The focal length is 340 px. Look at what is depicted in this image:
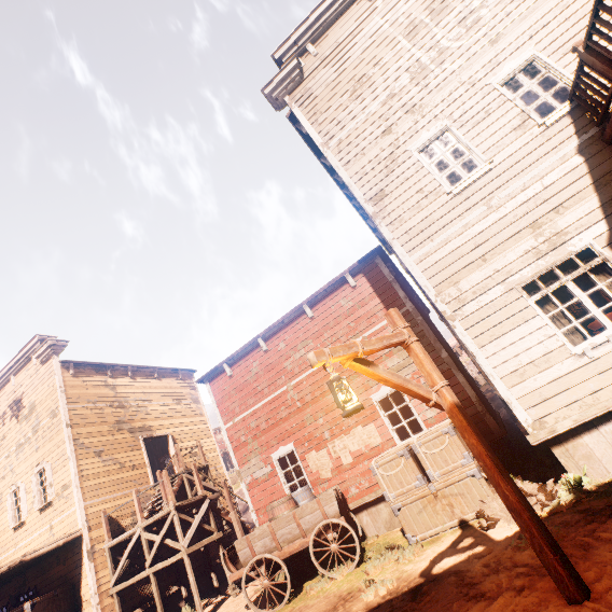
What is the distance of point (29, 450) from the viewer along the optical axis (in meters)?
14.5

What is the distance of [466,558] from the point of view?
5.29m

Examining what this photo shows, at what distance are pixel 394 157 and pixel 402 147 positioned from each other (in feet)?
0.97

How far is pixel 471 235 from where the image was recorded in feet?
23.5

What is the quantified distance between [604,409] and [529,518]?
11.0 feet

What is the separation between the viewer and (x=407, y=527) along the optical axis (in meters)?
7.23

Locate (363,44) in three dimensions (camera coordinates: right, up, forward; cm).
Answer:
(153, 697, 953)

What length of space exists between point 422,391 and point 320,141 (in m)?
7.72

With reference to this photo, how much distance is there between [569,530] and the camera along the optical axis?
14.9 feet

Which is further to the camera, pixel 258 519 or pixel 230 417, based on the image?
pixel 230 417

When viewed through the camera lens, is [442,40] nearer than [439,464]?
No

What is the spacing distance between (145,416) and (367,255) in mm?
13694

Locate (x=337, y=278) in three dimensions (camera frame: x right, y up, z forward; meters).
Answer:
(1.03, 0.87, 11.39)

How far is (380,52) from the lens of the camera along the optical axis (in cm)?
922

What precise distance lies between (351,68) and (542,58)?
4449 mm

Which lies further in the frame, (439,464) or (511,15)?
(511,15)

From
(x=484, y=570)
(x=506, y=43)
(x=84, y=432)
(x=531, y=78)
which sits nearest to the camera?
(x=484, y=570)

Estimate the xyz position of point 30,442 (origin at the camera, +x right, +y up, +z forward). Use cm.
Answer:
(-1200, -596, 1459)

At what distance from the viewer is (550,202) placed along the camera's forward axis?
666 centimetres

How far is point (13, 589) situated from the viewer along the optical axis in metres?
13.1

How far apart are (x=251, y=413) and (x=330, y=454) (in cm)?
321

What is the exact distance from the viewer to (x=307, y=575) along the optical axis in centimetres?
902

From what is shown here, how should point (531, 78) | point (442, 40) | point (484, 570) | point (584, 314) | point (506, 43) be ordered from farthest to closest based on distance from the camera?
1. point (584, 314)
2. point (531, 78)
3. point (442, 40)
4. point (506, 43)
5. point (484, 570)
